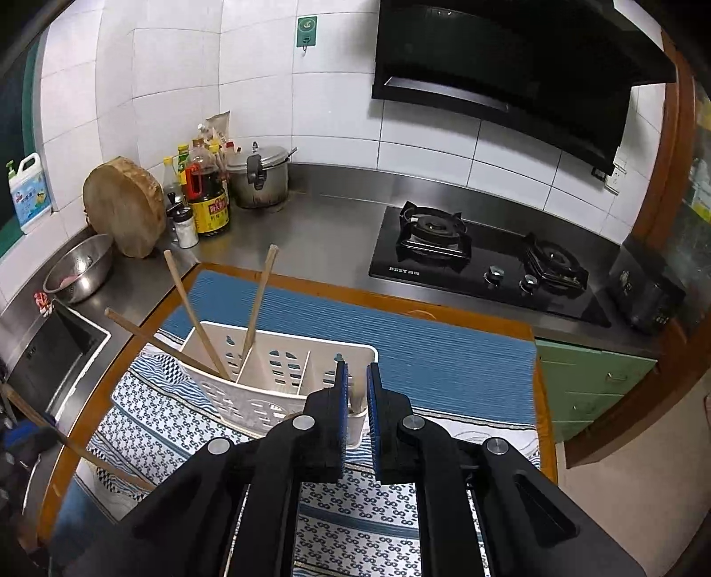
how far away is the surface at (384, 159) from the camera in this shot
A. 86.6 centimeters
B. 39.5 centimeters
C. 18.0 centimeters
A
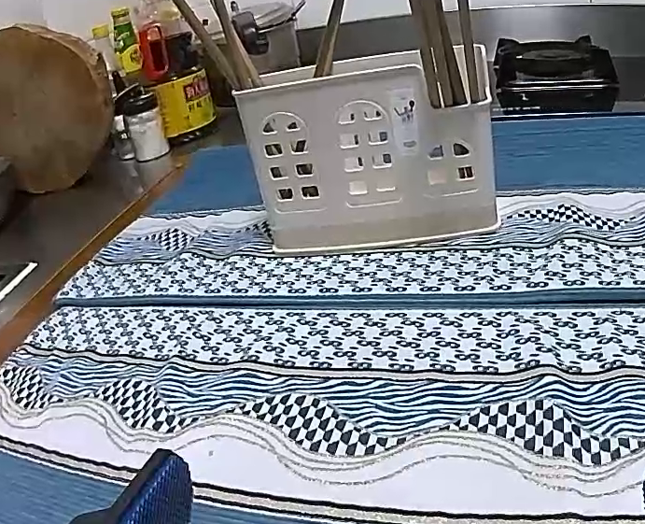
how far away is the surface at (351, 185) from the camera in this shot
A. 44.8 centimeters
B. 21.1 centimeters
A
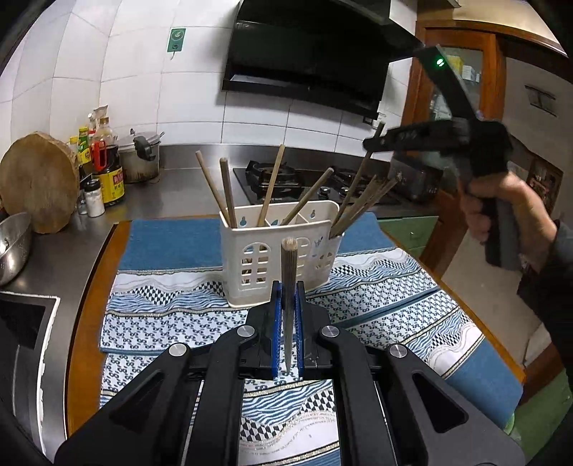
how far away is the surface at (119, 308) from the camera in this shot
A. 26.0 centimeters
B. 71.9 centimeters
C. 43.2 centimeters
A
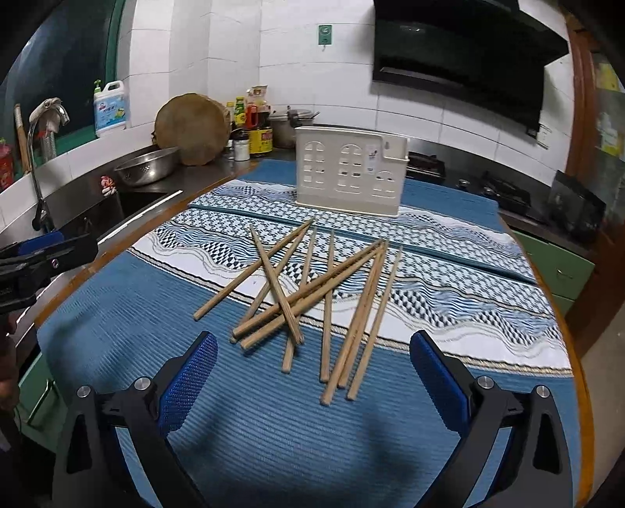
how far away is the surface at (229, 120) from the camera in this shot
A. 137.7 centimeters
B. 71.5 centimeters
B
